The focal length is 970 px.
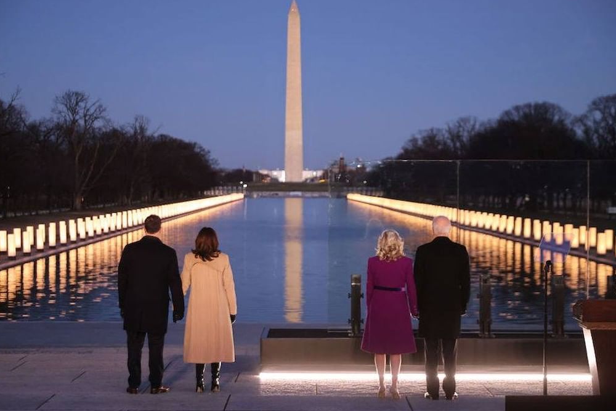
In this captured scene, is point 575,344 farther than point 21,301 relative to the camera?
No

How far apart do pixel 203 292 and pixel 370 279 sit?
1.47m

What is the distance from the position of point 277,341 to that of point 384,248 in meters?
1.94

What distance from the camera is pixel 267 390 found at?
8692mm

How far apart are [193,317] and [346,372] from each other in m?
1.88

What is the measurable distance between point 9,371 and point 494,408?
487cm

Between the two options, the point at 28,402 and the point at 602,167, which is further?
the point at 602,167

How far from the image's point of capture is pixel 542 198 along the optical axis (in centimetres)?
1396

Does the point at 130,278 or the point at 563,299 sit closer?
the point at 130,278

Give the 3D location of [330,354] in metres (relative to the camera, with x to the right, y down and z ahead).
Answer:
(0.23, 1.50, 9.70)

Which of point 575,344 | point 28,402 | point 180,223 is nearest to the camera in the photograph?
point 28,402

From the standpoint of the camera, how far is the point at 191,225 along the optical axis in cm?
4476

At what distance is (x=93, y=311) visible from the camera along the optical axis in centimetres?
1618

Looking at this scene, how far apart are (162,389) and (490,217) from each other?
853 cm

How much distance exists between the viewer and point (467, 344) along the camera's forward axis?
9.82 meters

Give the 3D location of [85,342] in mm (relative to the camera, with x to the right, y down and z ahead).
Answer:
(-2713, 1678, 11779)

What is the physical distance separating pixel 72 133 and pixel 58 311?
5281 cm

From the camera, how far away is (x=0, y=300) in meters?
17.5

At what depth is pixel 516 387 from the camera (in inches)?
350

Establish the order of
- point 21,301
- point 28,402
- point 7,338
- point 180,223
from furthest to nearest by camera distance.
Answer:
point 180,223 → point 21,301 → point 7,338 → point 28,402

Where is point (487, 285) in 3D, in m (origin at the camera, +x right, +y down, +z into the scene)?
(1.95, 0.87, 10.52)

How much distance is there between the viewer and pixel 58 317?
1546cm

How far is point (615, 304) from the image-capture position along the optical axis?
6243 millimetres
